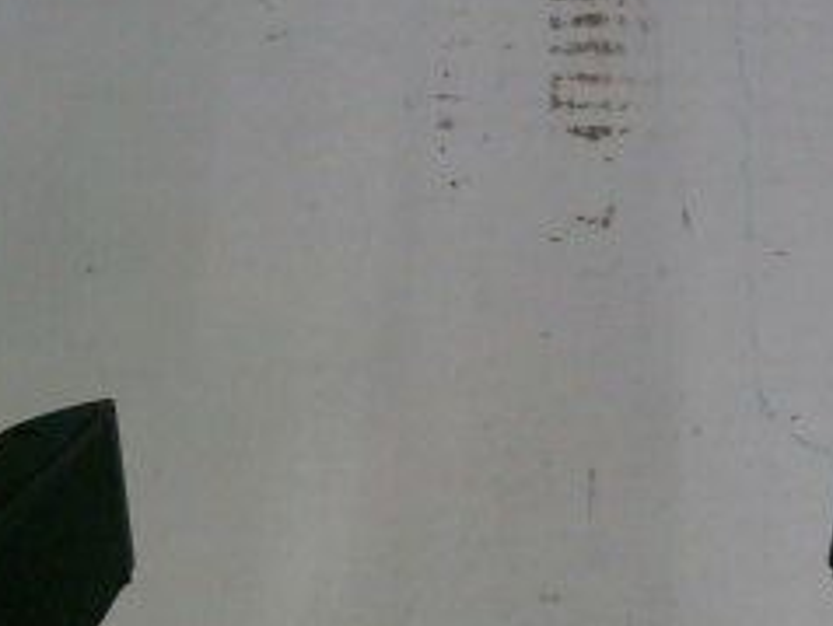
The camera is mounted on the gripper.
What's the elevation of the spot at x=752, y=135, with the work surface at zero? 0.0 cm
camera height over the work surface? 25.9 cm
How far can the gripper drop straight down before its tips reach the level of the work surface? 14.8 cm
